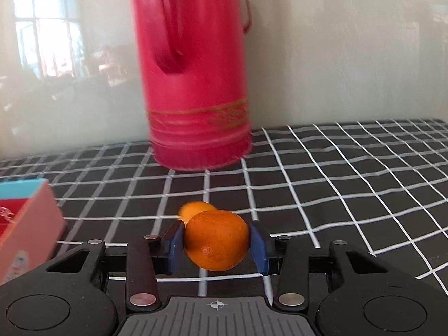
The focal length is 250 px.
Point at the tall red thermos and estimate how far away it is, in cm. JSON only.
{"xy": [193, 66], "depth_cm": 26.0}
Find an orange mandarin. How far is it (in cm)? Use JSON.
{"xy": [216, 240], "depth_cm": 12.5}
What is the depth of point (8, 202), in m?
0.211
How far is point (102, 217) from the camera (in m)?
0.240
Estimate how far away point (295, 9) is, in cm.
35.0
